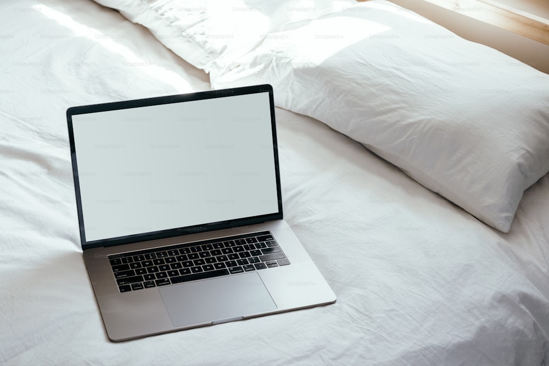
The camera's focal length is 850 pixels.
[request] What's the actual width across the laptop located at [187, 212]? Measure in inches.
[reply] 14.1
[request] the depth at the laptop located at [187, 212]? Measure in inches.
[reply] 56.0
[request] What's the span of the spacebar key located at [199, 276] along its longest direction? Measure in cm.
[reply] 9.3
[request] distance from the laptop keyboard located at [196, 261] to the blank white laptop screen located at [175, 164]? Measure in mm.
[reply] 172
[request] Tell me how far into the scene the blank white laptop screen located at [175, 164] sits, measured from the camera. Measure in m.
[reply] 1.426
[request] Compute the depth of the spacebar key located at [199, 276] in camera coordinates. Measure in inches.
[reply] 52.9
